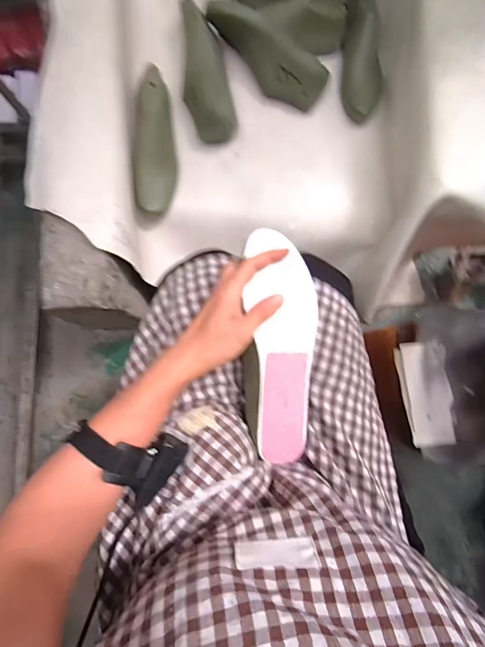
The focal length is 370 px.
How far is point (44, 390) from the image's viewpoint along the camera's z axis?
89.0cm

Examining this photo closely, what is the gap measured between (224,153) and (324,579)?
28.37 inches

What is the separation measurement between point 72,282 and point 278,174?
44.7 cm

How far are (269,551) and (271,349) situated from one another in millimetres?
192

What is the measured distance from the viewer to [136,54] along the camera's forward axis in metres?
0.709

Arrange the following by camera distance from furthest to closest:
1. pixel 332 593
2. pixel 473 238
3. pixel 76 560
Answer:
pixel 473 238 → pixel 76 560 → pixel 332 593

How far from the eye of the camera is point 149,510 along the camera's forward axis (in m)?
0.384

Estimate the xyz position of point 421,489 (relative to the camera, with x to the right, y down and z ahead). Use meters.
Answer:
(0.458, 0.427, 0.931)

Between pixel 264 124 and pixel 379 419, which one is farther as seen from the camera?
pixel 264 124

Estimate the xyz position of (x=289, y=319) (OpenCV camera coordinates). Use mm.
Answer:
(51, -4, 403)

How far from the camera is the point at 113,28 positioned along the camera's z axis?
0.667m

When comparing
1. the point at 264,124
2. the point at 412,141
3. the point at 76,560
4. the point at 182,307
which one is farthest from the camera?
the point at 264,124

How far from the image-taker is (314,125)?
0.778 meters

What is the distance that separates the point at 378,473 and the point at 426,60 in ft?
2.218

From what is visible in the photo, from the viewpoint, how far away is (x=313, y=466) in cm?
42.2

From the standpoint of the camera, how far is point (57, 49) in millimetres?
639

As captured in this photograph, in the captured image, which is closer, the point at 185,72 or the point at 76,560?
the point at 76,560

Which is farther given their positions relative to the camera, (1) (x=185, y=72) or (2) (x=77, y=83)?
(1) (x=185, y=72)

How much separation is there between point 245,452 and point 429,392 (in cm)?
35.1

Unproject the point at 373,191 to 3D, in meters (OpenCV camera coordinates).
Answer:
(0.268, -0.268, 0.772)

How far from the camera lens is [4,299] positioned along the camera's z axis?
2.840 ft

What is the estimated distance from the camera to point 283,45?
69.3 cm

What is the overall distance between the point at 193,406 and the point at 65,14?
69.3cm
